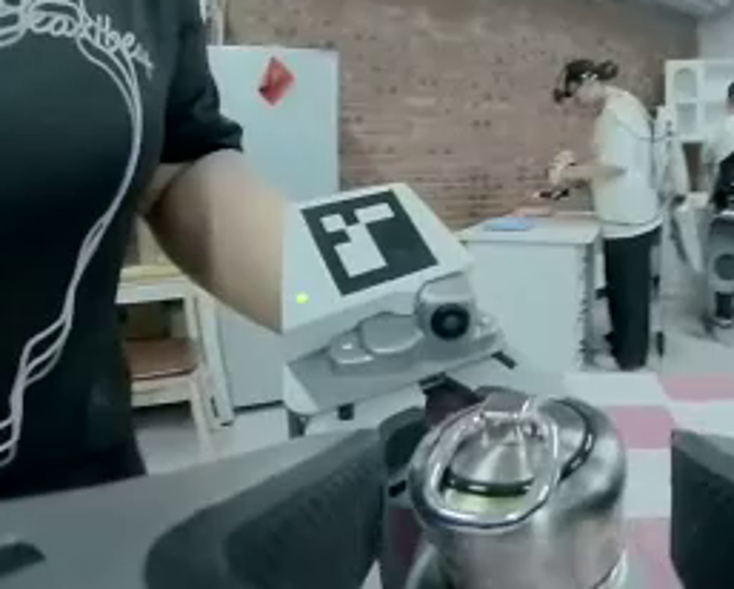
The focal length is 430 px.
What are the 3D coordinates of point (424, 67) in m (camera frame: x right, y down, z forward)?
(0.271, -1.318, 2.311)

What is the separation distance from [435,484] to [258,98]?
1818mm

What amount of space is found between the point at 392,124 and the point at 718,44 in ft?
9.97

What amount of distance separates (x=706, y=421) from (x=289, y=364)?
12.14 inches

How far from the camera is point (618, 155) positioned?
1453mm

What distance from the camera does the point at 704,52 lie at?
2.61 metres

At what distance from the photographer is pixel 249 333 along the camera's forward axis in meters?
1.83

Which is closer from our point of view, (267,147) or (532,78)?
(267,147)

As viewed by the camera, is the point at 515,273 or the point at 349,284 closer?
the point at 349,284

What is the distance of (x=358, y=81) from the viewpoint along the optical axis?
7.428 ft

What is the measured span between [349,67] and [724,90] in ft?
8.74

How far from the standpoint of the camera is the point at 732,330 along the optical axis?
1.98 meters

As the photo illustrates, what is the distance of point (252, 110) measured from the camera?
65.74 inches

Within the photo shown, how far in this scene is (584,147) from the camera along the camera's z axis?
2648 mm

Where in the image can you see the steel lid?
(518, 504)

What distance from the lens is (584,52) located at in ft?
8.09

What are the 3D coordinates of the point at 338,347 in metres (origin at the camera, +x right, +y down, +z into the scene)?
(-0.012, 0.022, 0.192)

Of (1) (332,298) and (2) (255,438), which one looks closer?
(1) (332,298)
